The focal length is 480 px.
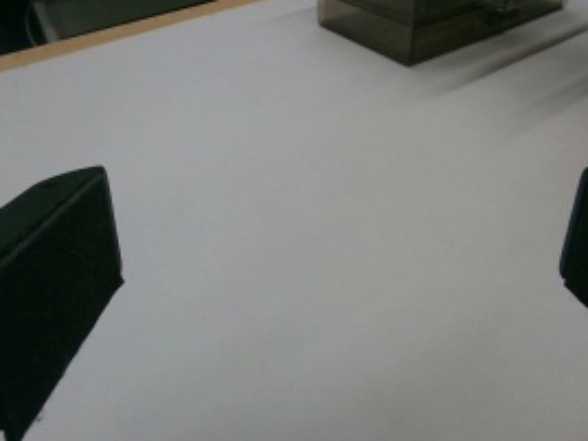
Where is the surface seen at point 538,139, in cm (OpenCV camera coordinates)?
(17.1, -5.7, 32.5)

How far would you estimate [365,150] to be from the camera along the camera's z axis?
0.325 metres

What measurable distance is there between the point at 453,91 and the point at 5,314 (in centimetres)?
37.8

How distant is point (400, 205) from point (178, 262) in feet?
0.429

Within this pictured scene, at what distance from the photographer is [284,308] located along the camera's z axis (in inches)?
9.12

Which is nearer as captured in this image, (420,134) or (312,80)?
(420,134)

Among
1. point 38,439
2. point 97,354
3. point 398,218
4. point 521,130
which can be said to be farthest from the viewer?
point 521,130

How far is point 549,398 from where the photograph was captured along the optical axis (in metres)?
0.190

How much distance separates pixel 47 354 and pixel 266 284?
0.170 m

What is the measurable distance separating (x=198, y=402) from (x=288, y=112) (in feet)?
0.772

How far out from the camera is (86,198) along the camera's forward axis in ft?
0.277

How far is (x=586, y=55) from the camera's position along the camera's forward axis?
0.418m

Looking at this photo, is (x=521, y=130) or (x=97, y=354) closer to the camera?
(x=97, y=354)

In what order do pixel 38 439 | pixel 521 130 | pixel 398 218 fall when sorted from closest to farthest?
pixel 38 439 → pixel 398 218 → pixel 521 130

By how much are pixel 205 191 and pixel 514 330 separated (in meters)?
0.190

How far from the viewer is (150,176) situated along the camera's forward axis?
315mm

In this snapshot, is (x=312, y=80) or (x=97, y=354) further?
(x=312, y=80)

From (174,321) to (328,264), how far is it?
82mm

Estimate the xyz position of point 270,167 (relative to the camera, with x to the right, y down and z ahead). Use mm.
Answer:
(-15, -35, 317)

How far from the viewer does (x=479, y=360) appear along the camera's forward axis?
8.05 inches

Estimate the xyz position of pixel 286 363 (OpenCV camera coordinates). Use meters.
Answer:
(-0.003, 0.062, 0.210)

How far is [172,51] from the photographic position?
0.468 m

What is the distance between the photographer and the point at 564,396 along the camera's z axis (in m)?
0.190
